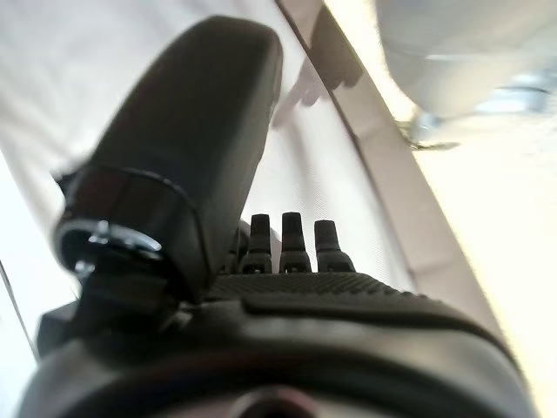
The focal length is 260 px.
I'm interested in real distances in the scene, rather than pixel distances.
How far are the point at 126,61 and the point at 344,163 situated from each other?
0.310 m

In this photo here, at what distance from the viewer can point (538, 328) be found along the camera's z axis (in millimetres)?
520

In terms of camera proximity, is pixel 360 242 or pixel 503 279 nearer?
pixel 360 242

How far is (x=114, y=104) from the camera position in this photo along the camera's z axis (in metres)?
0.320

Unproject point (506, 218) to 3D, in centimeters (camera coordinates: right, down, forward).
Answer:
(49.4, 2.0, 51.3)

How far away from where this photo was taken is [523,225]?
1.652 ft

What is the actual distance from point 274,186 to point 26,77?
38.7 centimetres

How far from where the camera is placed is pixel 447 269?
427mm

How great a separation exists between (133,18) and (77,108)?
0.431 ft

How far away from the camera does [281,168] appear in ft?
1.084

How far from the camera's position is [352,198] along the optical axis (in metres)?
0.369

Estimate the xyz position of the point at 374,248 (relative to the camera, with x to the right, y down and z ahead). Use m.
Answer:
(0.168, 0.058, 0.373)

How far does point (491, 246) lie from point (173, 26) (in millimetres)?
685

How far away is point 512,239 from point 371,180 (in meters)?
0.367

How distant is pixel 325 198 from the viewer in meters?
0.346

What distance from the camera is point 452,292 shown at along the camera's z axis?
42.0cm

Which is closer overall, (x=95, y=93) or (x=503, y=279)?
(x=95, y=93)

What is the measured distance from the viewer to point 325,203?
34.6cm

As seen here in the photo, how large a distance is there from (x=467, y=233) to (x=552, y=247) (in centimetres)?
14.2

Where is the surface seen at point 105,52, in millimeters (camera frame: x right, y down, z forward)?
(-185, -190, 321)
